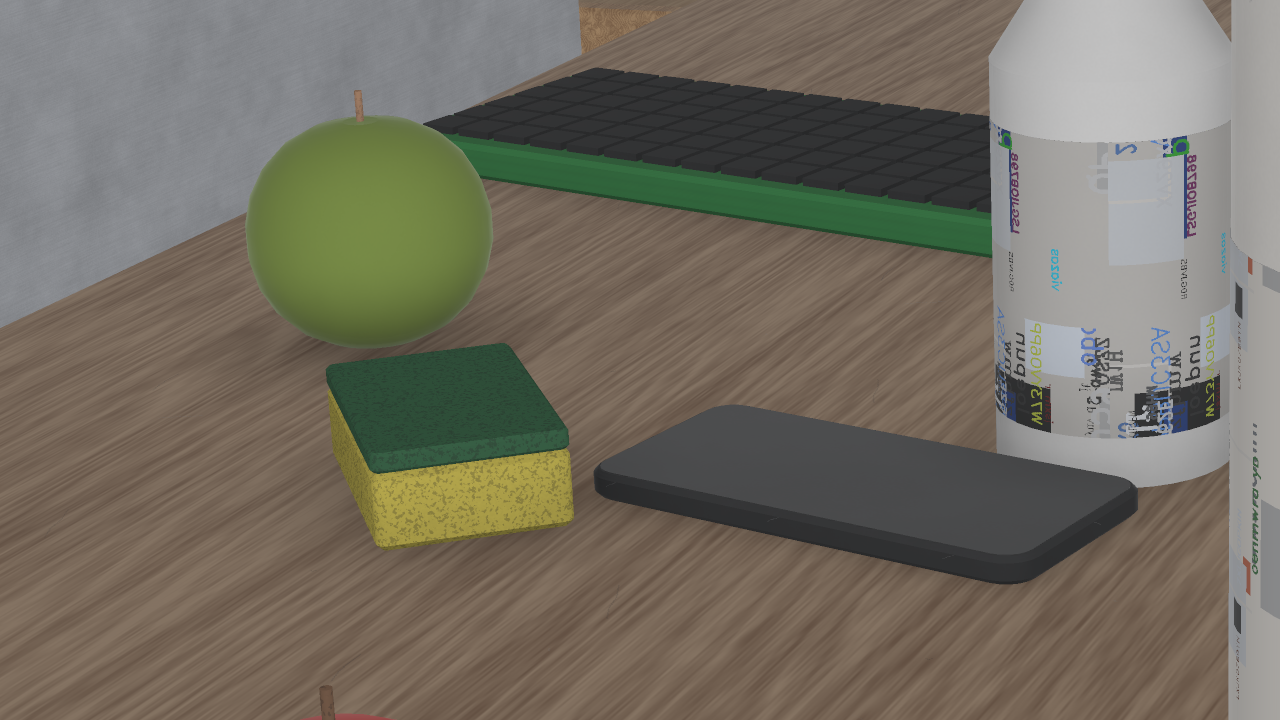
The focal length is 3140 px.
[INFO] the sponge at 449,446 distance from lens (m): 0.864
[INFO] the phone at 870,492 z distance from camera (m): 0.870
[INFO] the spot at 236,313/the spot at 527,444 closer to camera: spot at 527,444
[INFO] depth to the spot at 1168,262 (m): 0.867
